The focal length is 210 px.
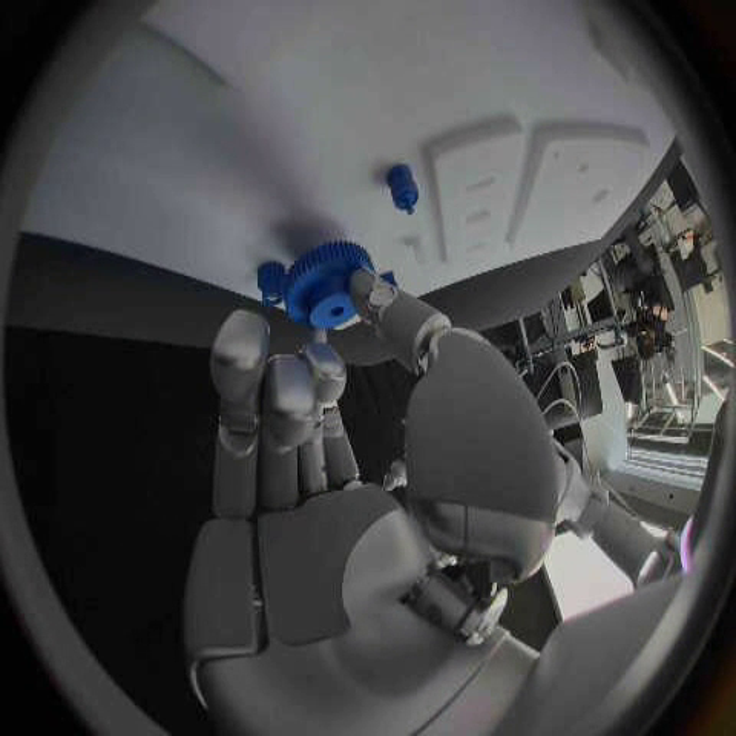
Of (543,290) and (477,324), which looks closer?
(543,290)

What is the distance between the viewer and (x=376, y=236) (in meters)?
0.14

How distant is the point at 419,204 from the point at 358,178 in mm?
44

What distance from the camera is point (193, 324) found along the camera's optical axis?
18.3 centimetres

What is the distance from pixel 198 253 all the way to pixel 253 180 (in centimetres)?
6.1

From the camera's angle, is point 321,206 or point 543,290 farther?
point 543,290

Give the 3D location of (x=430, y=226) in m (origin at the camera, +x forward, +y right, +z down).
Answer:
(0.133, 0.050, -0.082)

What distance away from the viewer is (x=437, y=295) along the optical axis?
0.27 m

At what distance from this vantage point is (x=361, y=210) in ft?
0.37

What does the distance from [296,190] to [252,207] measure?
0.03 metres

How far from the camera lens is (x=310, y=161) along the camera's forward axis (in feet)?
0.25

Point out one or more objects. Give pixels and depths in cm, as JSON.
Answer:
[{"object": "wheel", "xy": [322, 285], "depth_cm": 11.4}, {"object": "small blue peg", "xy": [404, 184], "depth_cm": 8.6}]

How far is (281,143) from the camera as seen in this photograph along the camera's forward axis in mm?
64

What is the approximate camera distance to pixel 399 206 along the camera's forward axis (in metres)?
0.09

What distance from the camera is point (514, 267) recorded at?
0.696 feet

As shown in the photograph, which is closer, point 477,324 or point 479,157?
point 479,157

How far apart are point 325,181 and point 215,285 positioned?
0.12 meters

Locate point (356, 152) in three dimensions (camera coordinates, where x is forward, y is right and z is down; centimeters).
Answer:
(7.7, -0.2, -8.0)
